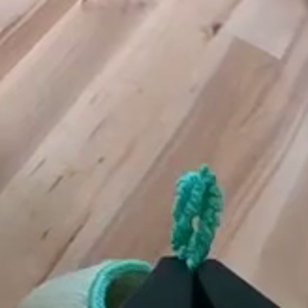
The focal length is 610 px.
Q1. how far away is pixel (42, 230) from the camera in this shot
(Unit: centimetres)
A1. 32 centimetres

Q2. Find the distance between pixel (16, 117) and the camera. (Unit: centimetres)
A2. 35 centimetres

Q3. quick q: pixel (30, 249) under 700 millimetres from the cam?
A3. yes

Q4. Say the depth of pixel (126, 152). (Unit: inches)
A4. 14 inches

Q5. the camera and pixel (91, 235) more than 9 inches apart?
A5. yes

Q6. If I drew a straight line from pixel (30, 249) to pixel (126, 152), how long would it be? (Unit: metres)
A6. 0.08 metres

